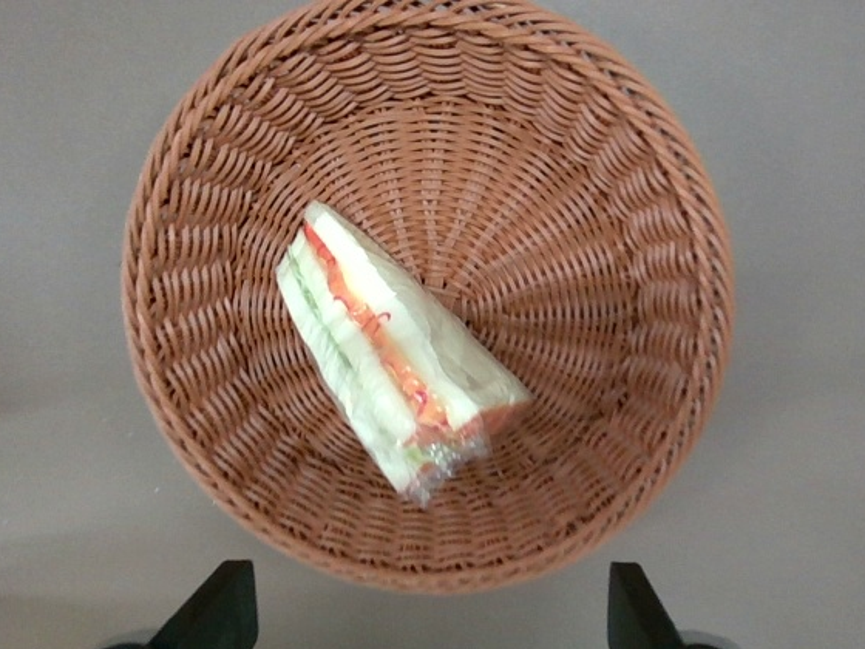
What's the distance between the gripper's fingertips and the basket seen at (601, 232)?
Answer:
210 millimetres
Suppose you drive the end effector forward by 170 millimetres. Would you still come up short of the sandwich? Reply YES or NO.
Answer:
NO
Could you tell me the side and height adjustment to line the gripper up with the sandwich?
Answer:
22 millimetres to the left, then 46 millimetres up
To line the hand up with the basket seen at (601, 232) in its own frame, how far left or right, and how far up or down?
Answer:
76 millimetres to the right, then 102 millimetres up
